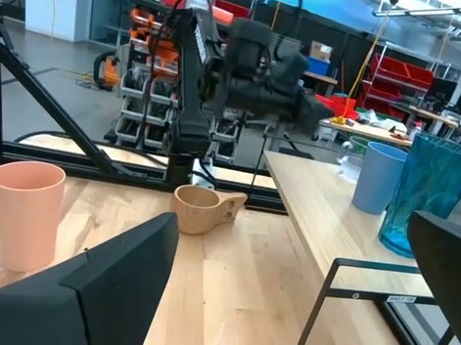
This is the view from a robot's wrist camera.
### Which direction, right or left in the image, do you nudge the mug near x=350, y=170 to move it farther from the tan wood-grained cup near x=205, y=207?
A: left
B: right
B: right

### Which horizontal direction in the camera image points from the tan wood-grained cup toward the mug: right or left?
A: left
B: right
B: right

